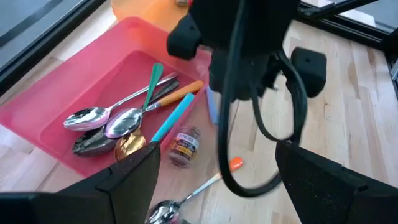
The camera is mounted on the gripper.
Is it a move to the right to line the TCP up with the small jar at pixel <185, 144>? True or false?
false
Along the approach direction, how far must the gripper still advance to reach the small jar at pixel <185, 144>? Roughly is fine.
That'd be 6 inches.
